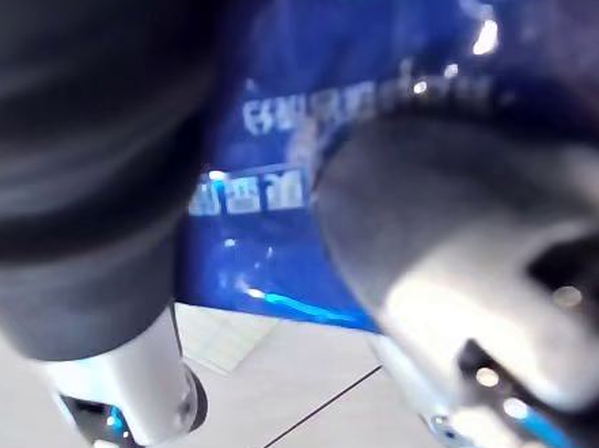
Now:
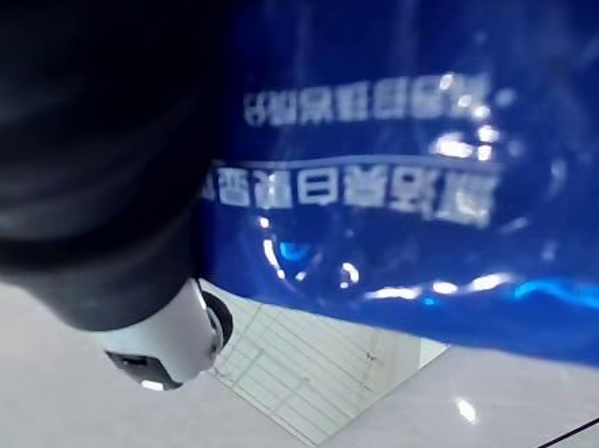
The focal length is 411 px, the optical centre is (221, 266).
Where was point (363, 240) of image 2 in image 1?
moved
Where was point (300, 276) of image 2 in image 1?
moved
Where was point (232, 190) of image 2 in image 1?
moved
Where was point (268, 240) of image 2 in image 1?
moved
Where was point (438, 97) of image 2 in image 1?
moved
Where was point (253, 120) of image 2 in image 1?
moved
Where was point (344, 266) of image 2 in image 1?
moved
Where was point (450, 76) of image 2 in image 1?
moved
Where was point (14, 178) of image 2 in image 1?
on the gripper
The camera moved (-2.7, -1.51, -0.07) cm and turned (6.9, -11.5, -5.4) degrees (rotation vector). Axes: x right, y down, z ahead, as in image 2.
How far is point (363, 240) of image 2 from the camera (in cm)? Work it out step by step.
In image 1: it moved, so can't triangulate
Depth: about 9.3 cm
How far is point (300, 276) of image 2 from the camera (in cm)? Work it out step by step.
In image 1: it moved, so can't triangulate
Depth: about 10.2 cm
